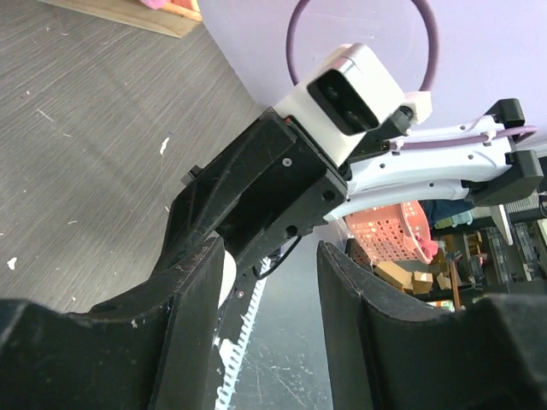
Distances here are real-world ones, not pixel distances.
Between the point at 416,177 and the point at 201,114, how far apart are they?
1.151 feet

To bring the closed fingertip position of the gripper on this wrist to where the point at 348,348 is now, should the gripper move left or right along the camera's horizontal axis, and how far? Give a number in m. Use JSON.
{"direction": "right", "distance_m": 0.022}

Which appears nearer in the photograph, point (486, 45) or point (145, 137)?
point (145, 137)

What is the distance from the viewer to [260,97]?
2.401ft

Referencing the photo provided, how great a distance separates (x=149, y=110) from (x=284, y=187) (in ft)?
1.05

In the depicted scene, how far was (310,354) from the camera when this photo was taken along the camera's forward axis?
2.144ft

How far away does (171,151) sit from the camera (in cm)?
47.7

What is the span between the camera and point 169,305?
0.08 m

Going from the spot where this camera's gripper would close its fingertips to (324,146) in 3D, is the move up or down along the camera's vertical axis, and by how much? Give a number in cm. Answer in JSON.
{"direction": "up", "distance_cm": 5.6}

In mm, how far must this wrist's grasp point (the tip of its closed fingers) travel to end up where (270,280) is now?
464

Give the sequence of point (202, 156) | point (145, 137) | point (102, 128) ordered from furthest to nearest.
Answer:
point (202, 156) → point (145, 137) → point (102, 128)

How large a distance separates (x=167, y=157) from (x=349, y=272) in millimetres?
414

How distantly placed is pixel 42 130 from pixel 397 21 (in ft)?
1.85

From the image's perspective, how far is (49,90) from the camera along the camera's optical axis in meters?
0.35

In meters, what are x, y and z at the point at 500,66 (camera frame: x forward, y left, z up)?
(0.589, -0.403, 0.249)

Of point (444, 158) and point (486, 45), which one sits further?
point (486, 45)

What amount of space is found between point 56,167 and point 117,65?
17.1cm

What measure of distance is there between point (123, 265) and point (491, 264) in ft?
12.58

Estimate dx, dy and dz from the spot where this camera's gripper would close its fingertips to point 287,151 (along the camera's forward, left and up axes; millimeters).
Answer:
(62, -11, 51)

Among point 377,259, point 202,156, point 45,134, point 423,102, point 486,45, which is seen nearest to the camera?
point 423,102

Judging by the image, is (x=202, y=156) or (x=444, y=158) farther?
(x=202, y=156)

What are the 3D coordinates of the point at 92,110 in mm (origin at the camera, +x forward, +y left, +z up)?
(388, 212, 112)

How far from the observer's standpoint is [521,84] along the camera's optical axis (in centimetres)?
60.3

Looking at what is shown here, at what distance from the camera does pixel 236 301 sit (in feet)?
1.68

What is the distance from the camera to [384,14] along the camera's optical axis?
571 mm

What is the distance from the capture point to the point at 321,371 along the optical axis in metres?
0.67

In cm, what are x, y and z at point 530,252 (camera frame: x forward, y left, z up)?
(309.5, -239.6, -43.1)
